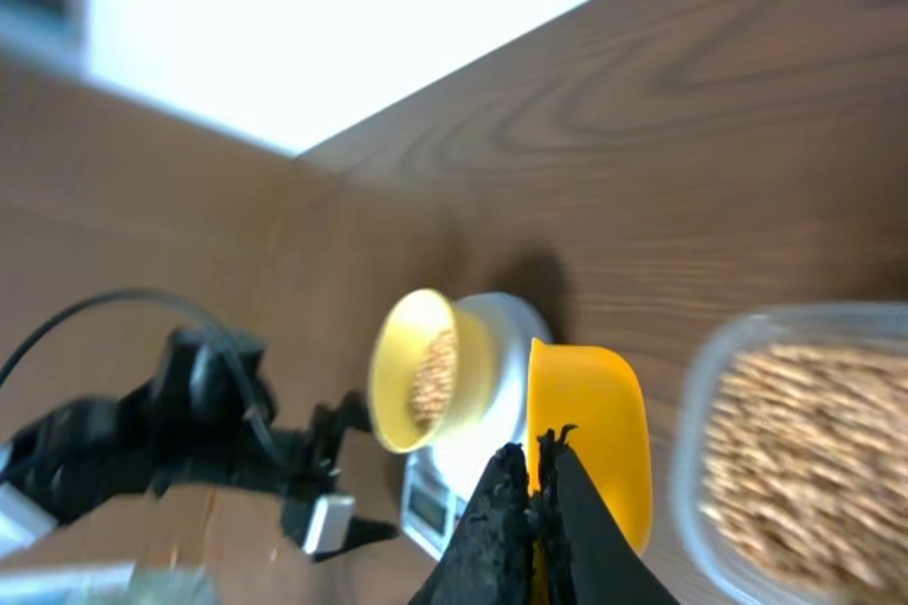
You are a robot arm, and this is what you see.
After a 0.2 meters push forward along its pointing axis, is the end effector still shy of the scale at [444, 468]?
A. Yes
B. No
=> A.
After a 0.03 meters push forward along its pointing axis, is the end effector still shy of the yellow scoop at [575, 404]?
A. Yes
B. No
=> B.
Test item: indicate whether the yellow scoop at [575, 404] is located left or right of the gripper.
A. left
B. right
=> B.
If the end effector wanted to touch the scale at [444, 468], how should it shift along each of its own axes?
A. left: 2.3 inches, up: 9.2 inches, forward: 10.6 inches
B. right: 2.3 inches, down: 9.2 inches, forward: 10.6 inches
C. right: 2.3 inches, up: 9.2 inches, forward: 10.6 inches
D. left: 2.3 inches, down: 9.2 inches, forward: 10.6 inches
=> D.
